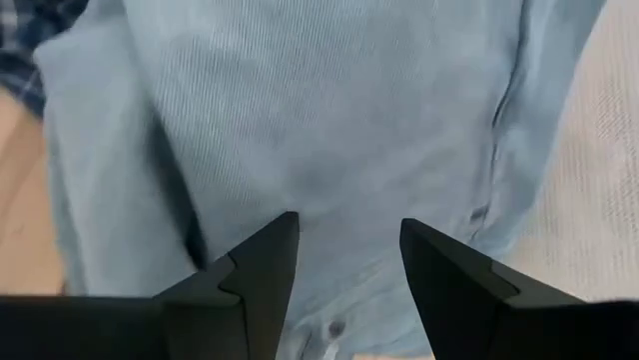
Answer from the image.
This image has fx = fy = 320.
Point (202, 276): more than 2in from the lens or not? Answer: Yes
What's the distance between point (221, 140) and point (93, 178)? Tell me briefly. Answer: Straight line: 1.6in.
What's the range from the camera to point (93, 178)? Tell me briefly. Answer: Point (93, 178) sits about 3.9in away.
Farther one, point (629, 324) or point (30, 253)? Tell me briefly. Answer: Point (30, 253) is the farther one.
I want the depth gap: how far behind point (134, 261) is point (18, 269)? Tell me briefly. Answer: The gap is 1.9in.
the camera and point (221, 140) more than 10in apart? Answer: No
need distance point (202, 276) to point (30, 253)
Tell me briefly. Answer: About 5.9in apart.
